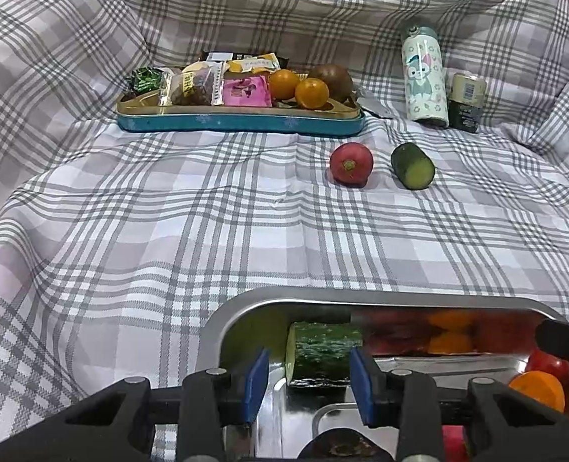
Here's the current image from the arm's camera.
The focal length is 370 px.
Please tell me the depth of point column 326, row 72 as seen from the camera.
45.1 centimetres.
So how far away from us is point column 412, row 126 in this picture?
49.6 centimetres.
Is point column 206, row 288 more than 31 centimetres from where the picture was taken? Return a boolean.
False
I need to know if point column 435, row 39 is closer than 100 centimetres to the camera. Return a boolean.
True
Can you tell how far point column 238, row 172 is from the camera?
33.4 centimetres.
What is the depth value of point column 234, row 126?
41.5 centimetres.
